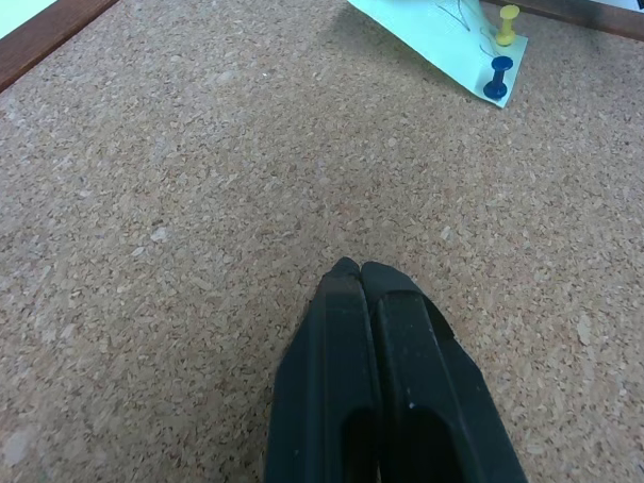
[INFO] farther from camera (the spot at (129, 145) vs the spot at (91, 315)): spot at (129, 145)
[INFO] the spot at (486, 237) range from camera (mm): 115
[INFO] camera-to-spot at (112, 188) distance (mm): 118
[INFO] 3D distance between the spot at (230, 242) and the spot at (129, 145) (mm): 48
[INFO] direct distance the spot at (486, 237)–the spot at (112, 188) (mm): 105
[INFO] camera depth of the spot at (306, 163) (mm): 126
[INFO] measured depth of the spot at (538, 298) (mm): 106
[INFO] depth of the spot at (230, 242) (mm): 110
